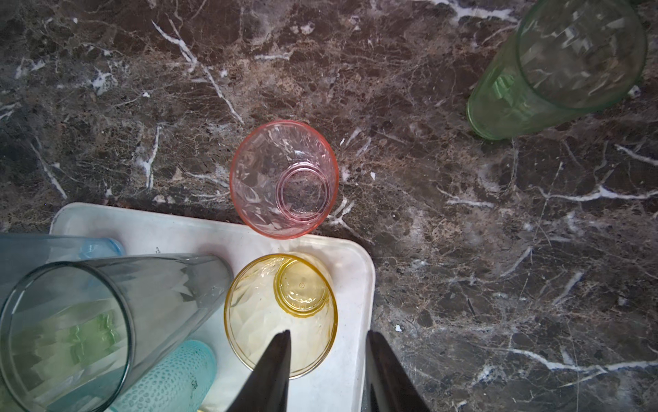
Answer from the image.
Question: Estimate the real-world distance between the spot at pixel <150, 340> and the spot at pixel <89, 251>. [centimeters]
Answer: 17.2 centimeters

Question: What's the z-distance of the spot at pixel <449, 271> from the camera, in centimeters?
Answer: 24.8 centimeters

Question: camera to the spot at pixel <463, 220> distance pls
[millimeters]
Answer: 248 millimeters

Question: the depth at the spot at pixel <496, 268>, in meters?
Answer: 0.244 meters

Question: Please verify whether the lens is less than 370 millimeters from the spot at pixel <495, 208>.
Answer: Yes

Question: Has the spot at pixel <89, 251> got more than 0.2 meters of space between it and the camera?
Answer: Yes

